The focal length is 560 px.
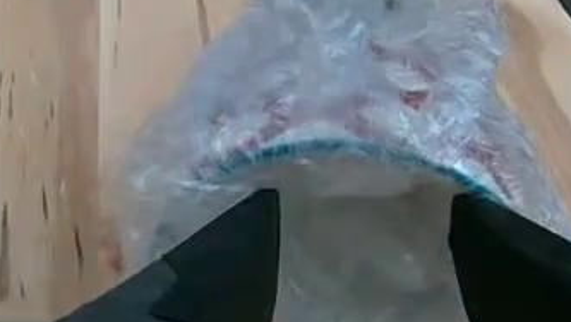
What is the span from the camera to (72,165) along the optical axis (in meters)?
0.206

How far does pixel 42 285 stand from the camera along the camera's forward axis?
17.9 cm

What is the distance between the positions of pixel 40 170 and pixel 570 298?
18.5cm

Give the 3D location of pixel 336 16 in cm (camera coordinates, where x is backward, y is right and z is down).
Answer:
(-11.8, 1.1, -3.1)

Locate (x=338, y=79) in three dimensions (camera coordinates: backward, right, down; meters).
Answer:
(-0.107, 0.010, -0.016)

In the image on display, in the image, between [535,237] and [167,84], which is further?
[167,84]

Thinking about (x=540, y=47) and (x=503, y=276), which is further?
(x=540, y=47)

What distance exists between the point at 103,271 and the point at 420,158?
122 millimetres

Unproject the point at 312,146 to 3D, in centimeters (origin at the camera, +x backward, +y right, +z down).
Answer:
(-9.9, 0.5, -0.3)

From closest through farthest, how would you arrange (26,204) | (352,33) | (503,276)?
(503,276) < (352,33) < (26,204)

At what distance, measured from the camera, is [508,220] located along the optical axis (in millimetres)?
88

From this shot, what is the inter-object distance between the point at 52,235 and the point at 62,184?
20 mm

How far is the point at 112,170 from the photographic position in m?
0.205

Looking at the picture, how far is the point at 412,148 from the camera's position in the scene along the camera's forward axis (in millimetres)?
98

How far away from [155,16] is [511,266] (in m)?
0.213

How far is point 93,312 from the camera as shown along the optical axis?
0.063 m

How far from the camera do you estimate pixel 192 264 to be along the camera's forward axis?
7.5 cm

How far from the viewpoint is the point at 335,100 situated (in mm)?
104

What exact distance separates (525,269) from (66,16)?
23.5cm

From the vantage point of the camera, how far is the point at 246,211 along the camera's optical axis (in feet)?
0.310

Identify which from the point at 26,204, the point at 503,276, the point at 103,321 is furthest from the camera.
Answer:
the point at 26,204

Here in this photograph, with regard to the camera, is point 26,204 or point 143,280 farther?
point 26,204

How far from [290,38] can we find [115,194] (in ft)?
0.353
